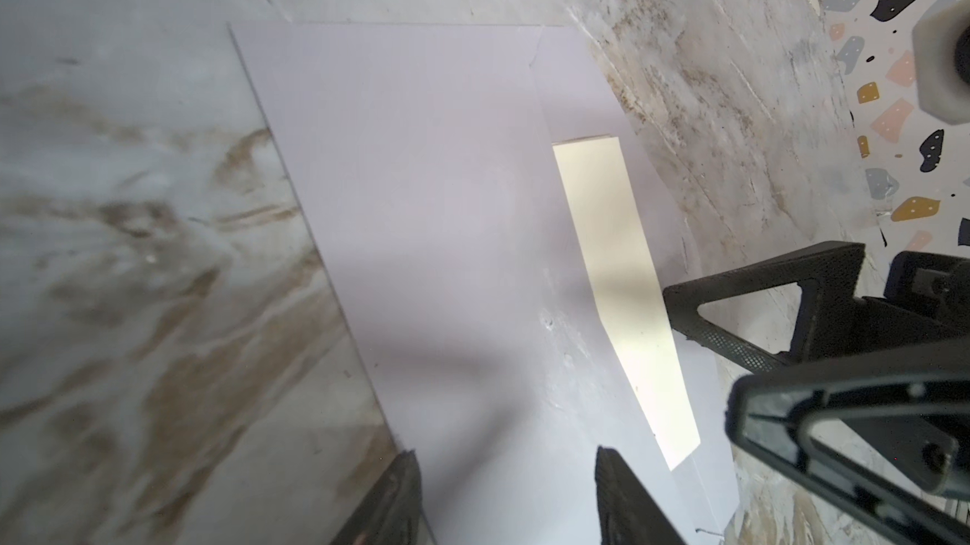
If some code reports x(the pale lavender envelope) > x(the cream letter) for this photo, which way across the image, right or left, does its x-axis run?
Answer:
left
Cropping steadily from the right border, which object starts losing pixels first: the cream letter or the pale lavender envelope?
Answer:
the cream letter
